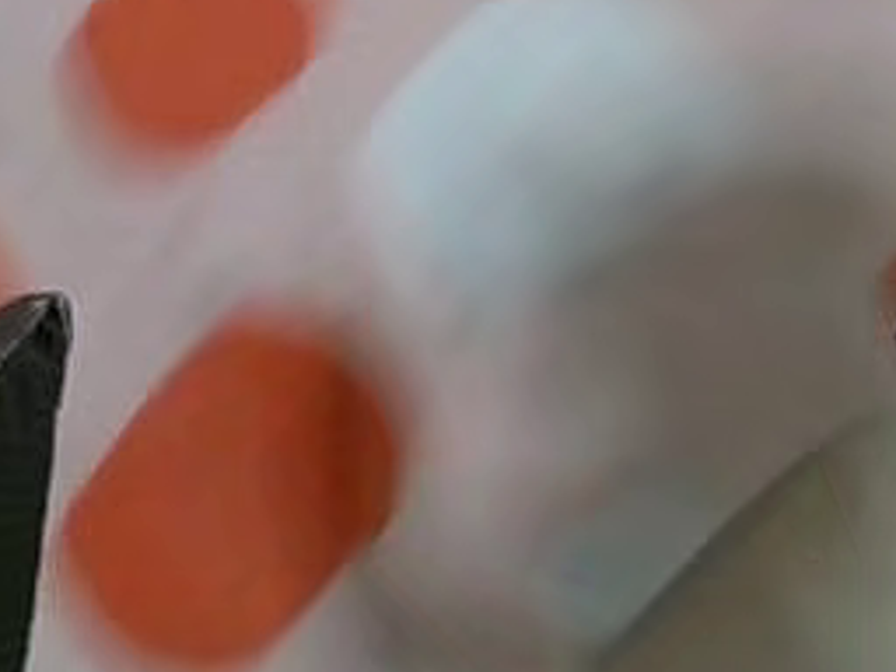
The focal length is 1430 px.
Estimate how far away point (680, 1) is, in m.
0.19
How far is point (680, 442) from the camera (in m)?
0.20
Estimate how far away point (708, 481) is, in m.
0.21
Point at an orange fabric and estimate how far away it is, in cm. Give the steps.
Pixel: (250, 477)
Opposite edges: (108, 623), (358, 373)
Size in the image = √((358 − 108)² + (623 − 373)²) = 354 px
Real size ≈ 5.1 cm
Distance from the camera = focal length × real size / size in the image = 1430 × 5.1 / 354 = 20.6 cm
